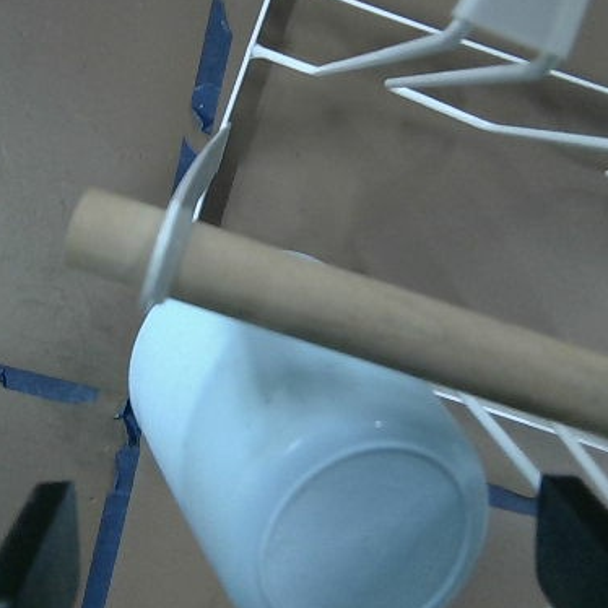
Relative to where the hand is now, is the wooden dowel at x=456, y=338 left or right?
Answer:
right
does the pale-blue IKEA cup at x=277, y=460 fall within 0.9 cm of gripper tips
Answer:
No.
